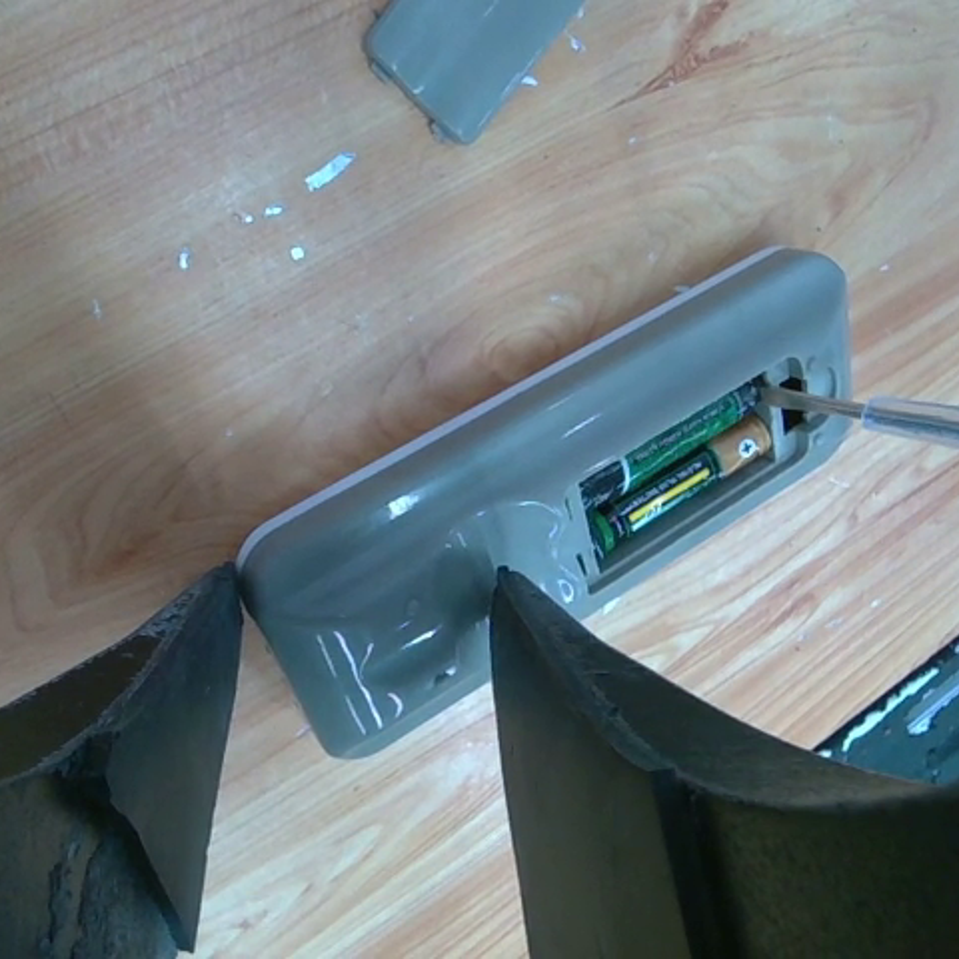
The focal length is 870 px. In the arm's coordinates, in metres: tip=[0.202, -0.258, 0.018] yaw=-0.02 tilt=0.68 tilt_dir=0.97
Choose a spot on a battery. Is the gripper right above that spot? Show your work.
Battery: at (620, 478)
Going straight down, the gripper lands at: (365, 588)
Offset right in the image ≈ 0.048 m
Offset up in the image ≈ 0.017 m
Image right, in the arm's axes = (cos(yaw), sin(yaw)) = (cos(-0.02), sin(-0.02)) = (1.000, -0.020)
Image up, in the arm's axes = (-sin(yaw), cos(yaw)) = (0.020, 1.000)
Move = offset right * image right + offset up * image up = 0.048 * (1.000, -0.020) + 0.017 * (0.020, 1.000) = (0.048, 0.016) m
Goal = tip + move = (0.202, -0.258) + (0.048, 0.016) = (0.250, -0.242) m
Length of the move = sqrt(0.048^2 + 0.016^2) = 0.051 m
Lined up (within 0.02 m)? 0.051 >= 0.02, so no
